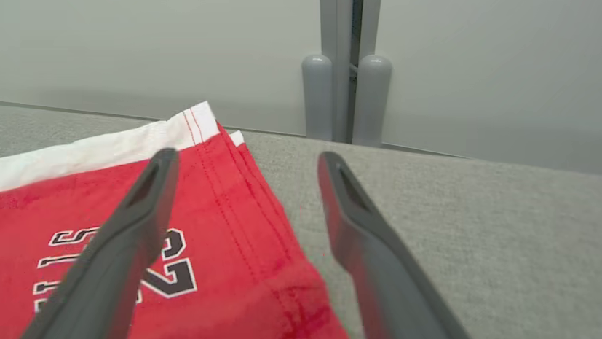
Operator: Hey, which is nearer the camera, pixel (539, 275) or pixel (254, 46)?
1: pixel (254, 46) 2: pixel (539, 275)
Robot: 2
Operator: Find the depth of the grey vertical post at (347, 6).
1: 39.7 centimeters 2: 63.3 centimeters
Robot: 1
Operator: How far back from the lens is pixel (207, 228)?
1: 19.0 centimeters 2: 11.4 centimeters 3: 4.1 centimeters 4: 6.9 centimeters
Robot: 1
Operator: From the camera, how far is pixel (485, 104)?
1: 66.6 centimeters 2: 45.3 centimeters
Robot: 2
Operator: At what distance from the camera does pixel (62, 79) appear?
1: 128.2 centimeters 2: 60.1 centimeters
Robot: 2
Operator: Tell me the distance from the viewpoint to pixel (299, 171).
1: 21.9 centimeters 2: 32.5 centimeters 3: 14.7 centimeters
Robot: 1
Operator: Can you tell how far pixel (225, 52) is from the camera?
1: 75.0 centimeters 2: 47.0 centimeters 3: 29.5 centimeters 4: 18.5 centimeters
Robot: 2
